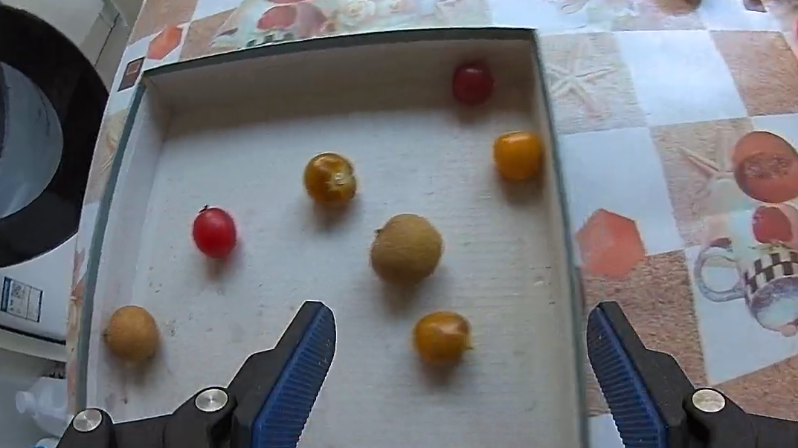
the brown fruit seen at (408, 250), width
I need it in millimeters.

approximately 28 millimeters

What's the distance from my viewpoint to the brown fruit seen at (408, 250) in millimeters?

approximately 168 millimeters

